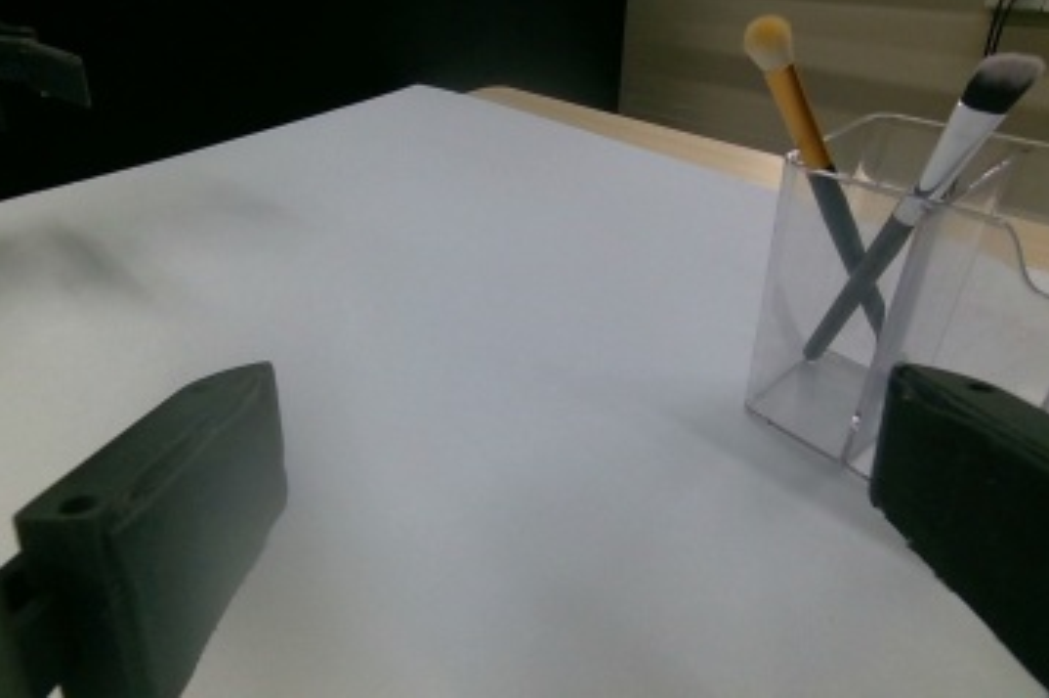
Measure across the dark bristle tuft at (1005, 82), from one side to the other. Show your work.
Physical span ~ 1.0 cm
Opposite edges: (980, 68), (1023, 93)
Span in pixels = sqrt((1023 - 980)**2 + (93 - 68)**2) = 50 px
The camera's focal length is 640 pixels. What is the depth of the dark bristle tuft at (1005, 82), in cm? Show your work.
Depth = focal length * physical span / span in pixels = 640 * 1.0 / 50 = 12.8 cm
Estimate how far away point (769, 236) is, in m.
0.359
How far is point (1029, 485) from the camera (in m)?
0.066
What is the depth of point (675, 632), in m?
0.178
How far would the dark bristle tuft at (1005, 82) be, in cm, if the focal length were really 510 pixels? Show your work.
Depth = focal length * physical span / span in pixels = 510 * 1.0 / 50 = 10.2 cm
